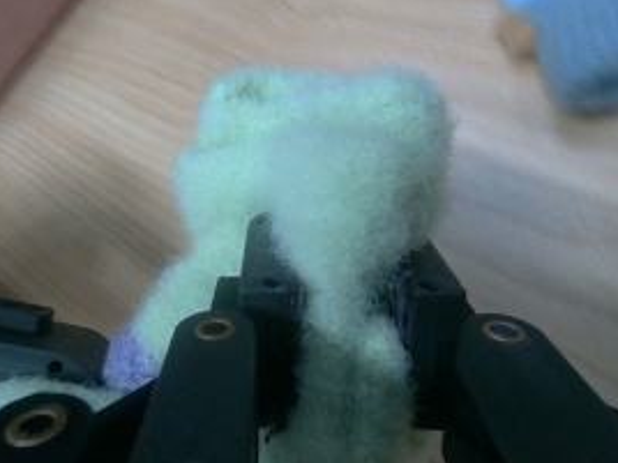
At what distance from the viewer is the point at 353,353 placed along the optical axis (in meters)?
0.079

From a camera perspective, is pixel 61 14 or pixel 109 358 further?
pixel 61 14

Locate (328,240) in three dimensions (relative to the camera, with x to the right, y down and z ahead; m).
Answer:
(0.003, 0.001, 0.080)

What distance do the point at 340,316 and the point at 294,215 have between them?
18 millimetres

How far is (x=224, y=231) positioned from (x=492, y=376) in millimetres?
51

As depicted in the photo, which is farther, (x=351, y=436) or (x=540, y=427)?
(x=351, y=436)

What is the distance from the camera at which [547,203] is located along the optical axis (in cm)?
14.3

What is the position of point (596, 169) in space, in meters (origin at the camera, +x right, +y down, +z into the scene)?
(0.079, -0.017, 0.142)

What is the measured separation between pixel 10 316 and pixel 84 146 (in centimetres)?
17.0

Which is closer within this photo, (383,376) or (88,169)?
(383,376)

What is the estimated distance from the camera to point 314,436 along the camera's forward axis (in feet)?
0.253

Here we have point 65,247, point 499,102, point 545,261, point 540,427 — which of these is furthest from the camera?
point 65,247

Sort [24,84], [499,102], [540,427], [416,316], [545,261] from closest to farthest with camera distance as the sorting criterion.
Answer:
1. [540,427]
2. [416,316]
3. [545,261]
4. [499,102]
5. [24,84]

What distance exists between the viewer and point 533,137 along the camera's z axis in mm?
152

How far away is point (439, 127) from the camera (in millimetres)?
87

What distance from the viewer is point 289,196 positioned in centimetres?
8.1

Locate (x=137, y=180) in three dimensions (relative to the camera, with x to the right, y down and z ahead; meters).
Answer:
(-0.076, -0.022, 0.217)

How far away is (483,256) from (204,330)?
98 mm

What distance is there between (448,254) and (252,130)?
83 mm

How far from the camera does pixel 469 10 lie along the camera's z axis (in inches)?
7.10

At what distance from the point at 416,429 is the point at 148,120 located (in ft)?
0.641

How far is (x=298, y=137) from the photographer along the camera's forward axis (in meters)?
0.083

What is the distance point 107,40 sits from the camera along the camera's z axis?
27.4cm
